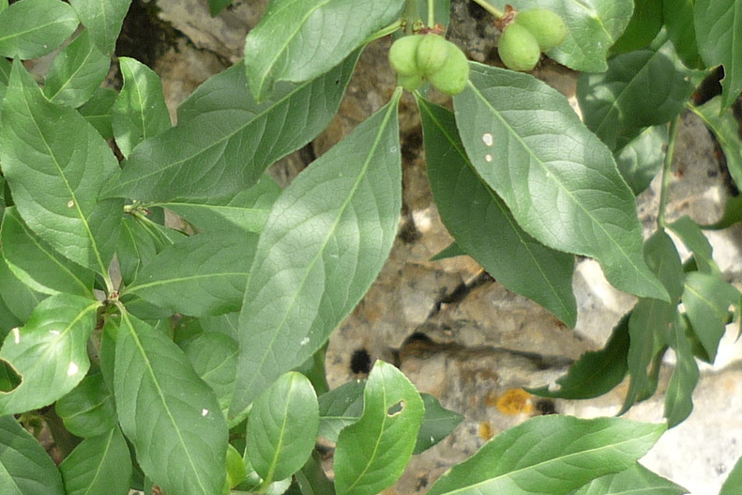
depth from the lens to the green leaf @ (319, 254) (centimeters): 34.4
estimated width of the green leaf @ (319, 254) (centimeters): 3.0
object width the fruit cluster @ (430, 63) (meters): 0.020
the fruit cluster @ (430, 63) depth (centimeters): 33.9
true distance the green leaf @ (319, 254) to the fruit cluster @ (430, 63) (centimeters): 5.5
